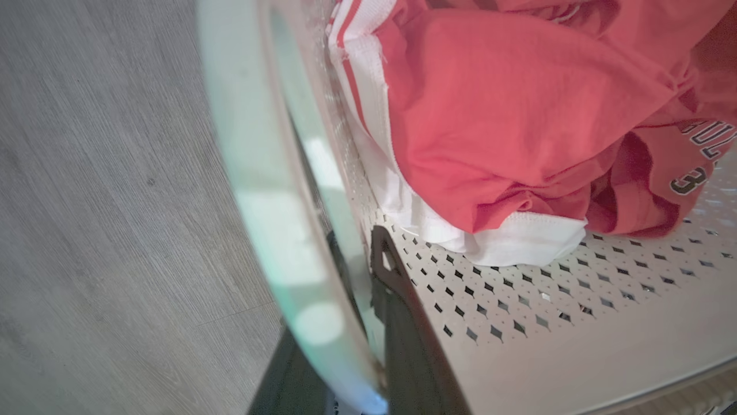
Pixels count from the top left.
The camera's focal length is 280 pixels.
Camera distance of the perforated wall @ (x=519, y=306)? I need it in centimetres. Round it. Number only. 17
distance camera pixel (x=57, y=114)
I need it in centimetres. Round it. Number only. 33
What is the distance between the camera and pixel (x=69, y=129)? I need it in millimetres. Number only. 333
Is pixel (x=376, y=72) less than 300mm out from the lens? yes
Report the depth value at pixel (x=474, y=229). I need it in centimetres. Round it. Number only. 19
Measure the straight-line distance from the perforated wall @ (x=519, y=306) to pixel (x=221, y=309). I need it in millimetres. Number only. 433
